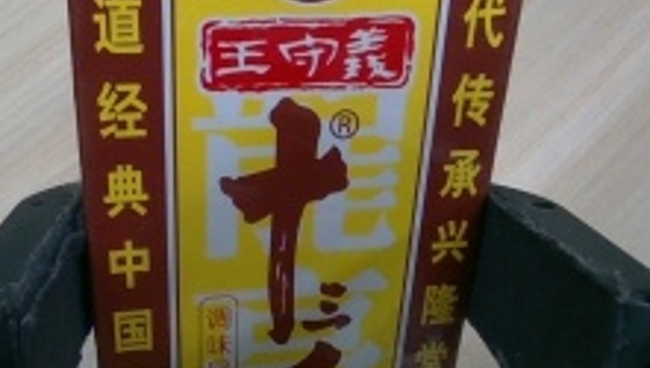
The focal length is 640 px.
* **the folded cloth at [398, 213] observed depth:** not in frame
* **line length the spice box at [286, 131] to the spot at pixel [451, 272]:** 3 centimeters
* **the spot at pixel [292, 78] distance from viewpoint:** 8 centimeters
